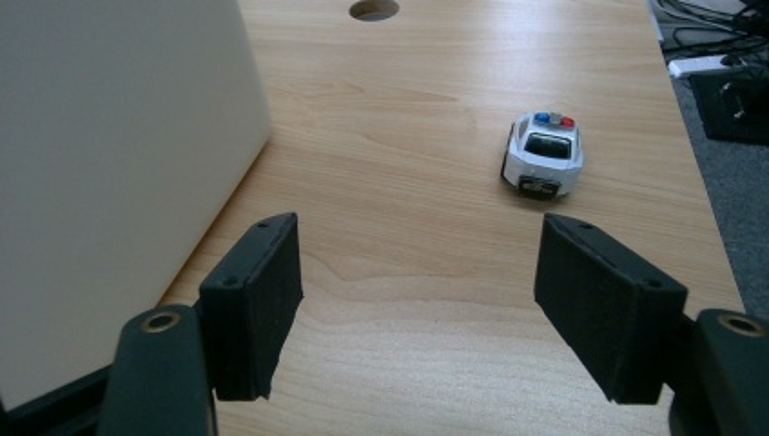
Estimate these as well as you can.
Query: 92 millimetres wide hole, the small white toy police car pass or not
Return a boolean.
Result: True
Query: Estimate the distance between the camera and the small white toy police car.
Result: About 212 millimetres.
